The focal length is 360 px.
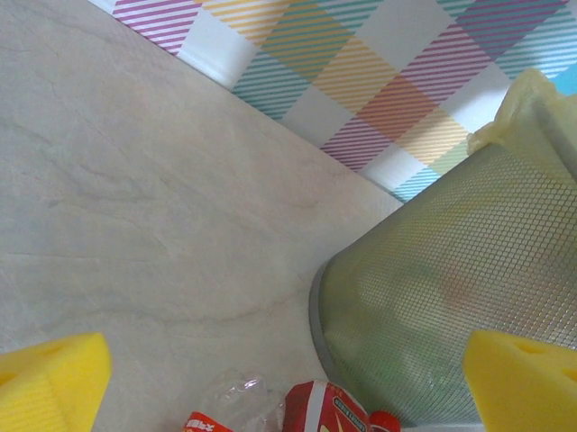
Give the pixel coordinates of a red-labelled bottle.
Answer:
(209,423)

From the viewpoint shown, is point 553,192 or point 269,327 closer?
point 553,192

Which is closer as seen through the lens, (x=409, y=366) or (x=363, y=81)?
(x=409, y=366)

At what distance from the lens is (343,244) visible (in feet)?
1.635

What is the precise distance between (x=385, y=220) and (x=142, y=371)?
0.927ft

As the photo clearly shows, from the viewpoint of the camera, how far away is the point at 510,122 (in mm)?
287

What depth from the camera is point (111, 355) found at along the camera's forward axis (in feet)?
0.875

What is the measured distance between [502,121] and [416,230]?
0.117 m

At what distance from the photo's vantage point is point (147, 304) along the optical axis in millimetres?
296

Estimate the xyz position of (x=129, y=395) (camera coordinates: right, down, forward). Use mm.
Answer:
(-112, 130, 255)

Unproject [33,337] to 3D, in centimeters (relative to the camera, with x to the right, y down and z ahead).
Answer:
(-17.0, 8.2, 23.9)

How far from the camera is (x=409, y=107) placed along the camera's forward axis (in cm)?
53.3

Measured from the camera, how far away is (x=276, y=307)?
1.227 ft

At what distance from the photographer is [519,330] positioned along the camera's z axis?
25.0 centimetres

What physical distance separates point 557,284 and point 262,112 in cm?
43.5

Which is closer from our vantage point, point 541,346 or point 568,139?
point 541,346

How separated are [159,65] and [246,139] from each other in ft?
0.474

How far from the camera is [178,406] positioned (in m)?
0.271
